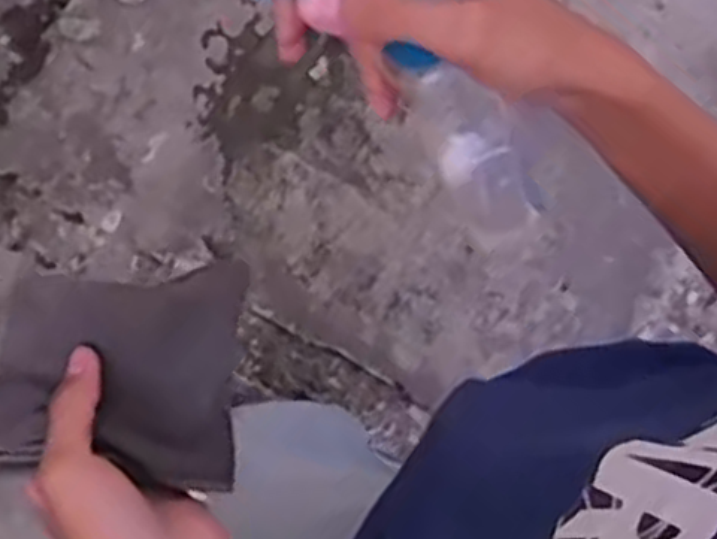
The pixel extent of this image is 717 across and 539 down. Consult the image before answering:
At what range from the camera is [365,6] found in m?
0.38

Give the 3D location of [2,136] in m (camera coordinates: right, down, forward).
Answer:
(-0.539, -0.201, 1.560)

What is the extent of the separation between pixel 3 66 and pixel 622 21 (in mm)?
948

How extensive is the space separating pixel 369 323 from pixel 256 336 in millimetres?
166

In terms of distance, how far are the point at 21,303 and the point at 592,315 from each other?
1.14 meters

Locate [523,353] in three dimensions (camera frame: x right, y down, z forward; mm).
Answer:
(240, 121, 1489)

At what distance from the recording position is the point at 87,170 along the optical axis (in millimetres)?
1555

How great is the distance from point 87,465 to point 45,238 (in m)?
1.18

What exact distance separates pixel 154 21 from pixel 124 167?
247mm

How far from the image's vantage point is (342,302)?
1.51 m

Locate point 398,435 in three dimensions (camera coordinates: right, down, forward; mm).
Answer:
(56, 235, 1460)

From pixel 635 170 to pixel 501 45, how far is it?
0.10 m

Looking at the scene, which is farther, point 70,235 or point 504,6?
point 70,235

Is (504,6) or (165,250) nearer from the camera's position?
(504,6)

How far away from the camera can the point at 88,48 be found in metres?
1.60

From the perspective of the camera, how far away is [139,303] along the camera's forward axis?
472 millimetres

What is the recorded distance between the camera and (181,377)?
0.46 metres

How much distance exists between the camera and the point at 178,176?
1.56 meters

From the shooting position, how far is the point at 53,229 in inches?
60.35

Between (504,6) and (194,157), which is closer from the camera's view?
(504,6)

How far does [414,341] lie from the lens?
4.907 feet
